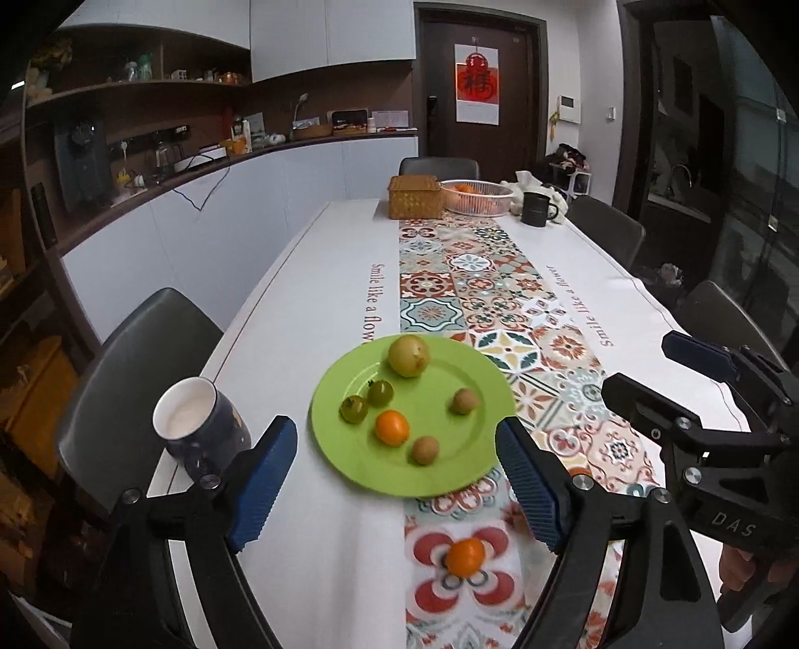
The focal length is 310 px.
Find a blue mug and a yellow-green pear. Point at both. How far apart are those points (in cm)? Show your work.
Blue mug: at (199, 425), depth ≈ 23.5 cm
Yellow-green pear: at (408, 354), depth ≈ 34.5 cm
Offset in the image plane ≈ 20.6 cm
Depth offset = 34.5 − 23.5 = 11.0 cm
Distance = √(offset in the image plane² + depth offset²) = √(20.6² + 11.0²) = 23.4 cm
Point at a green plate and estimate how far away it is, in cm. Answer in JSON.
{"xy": [444, 379], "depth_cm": 36.7}
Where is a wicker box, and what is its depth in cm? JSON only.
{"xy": [415, 197], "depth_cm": 81.8}
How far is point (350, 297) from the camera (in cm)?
53.1
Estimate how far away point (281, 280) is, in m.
0.598
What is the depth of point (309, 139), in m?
1.580
